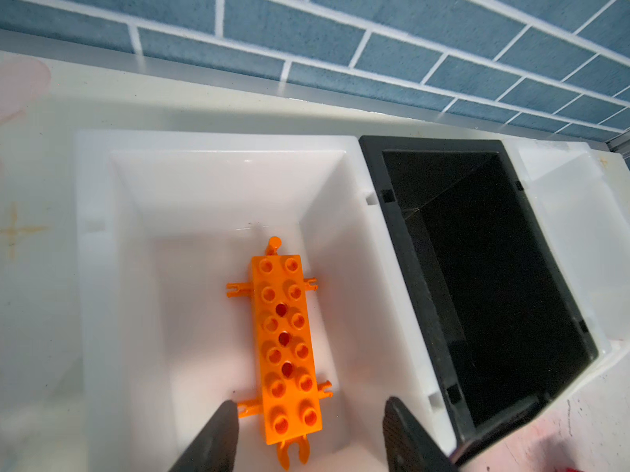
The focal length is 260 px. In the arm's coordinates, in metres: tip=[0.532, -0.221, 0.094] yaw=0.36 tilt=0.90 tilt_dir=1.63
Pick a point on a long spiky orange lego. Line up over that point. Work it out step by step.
Long spiky orange lego: pixel (287, 343)
Spot straight below the gripper: (275, 389)
Error right in the image ~ 0.006 m
Error up in the image ~ 0.022 m
Image right, in the arm's axes = (cos(yaw), sin(yaw)) = (cos(0.36), sin(0.36)) = (0.936, 0.352)
Image up, in the arm's axes = (-sin(yaw), cos(yaw)) = (-0.352, 0.936)
Move = error right * image right + error up * image up = 0.006 * (0.936, 0.352) + 0.022 * (-0.352, 0.936) = (-0.002, 0.023) m
New position = tip + move = (0.532, -0.221) + (-0.002, 0.023) = (0.530, -0.198) m
Distance to move = sqrt((-0.002)**2 + 0.023**2) = 0.023 m
Lined up before the move (within 0.02 m)? 0.023 >= 0.02, so no
